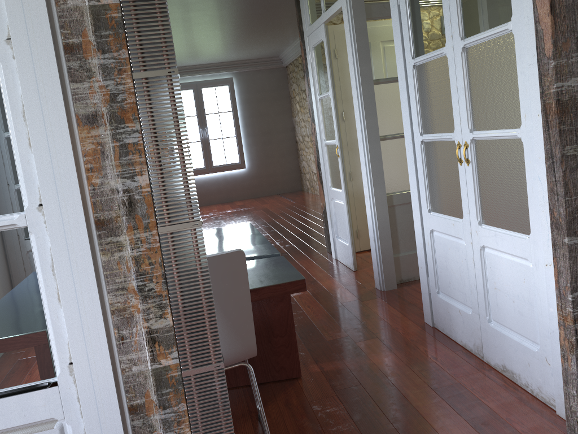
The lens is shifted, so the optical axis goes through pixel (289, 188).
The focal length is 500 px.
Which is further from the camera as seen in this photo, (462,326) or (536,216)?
(462,326)

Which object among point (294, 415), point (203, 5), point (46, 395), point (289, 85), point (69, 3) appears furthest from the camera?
point (289, 85)

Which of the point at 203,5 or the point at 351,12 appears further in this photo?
the point at 203,5

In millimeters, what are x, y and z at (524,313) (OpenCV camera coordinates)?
(1041, 549, 2208)

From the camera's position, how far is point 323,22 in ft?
13.9

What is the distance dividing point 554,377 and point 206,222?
691cm

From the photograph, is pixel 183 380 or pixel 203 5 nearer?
pixel 183 380

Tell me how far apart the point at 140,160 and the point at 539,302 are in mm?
1720

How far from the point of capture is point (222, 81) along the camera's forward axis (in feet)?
35.2

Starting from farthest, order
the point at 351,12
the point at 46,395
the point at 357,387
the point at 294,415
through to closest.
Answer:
1. the point at 351,12
2. the point at 357,387
3. the point at 294,415
4. the point at 46,395

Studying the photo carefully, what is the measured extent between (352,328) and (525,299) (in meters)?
1.28

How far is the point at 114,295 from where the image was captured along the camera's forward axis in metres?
1.31

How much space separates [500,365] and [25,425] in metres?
2.07

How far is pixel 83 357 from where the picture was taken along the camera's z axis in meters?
1.32

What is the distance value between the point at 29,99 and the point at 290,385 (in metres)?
1.96

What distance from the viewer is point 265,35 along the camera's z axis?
8.51m

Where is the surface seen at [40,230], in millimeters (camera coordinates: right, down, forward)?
(-637, 107, 1283)

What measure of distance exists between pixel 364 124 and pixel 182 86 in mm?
7567

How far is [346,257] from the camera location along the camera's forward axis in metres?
4.65

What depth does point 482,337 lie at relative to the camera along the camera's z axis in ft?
8.37

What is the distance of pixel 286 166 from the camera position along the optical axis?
11.3m

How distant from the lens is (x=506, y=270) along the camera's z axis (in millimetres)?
2292

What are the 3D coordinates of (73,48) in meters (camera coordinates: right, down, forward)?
(-0.54, -0.35, 1.24)
